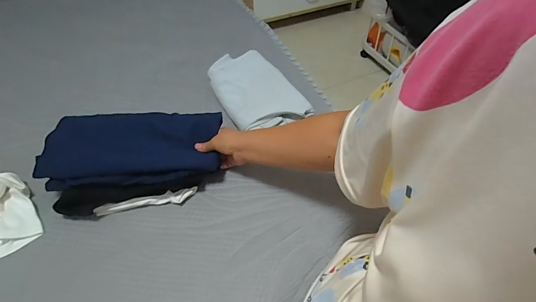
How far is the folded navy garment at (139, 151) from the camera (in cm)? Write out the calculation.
Edges: (34, 166), (220, 154)
Actual span ≈ 37.1 cm
Apparent span = sqrt((220 - 34)^2 + (166 - 154)^2) = 186 px
Focal length ≈ 300 px
Depth = focal length * actual span / apparent span = 300 * 37.1 / 186 = 59.8 cm
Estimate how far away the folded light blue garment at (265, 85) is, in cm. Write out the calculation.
Edges: (220, 57), (283, 124)
Actual span ≈ 22.8 cm
Apparent span = sqrt((283 - 220)^2 + (124 - 57)^2) = 92 px
Depth = focal length * actual span / apparent span = 300 * 22.8 / 92 = 74.3 cm
